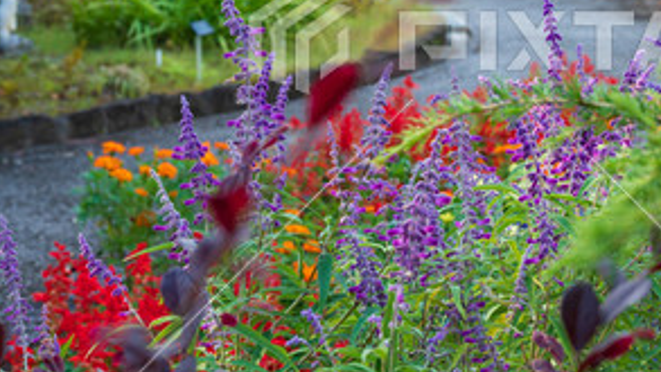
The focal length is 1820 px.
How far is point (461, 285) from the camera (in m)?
2.769
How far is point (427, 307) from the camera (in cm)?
275.8
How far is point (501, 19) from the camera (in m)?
2.961
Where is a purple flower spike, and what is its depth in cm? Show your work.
Location: (12, 282)
Edges: (1, 215), (25, 370)
Apparent size = sqrt((25 - 1)^2 + (370 - 215)^2) = 157 px
Real size: about 23.8 cm
Depth = focal length * real size / apparent size = 1820 * 23.8 / 157 = 275.9 cm
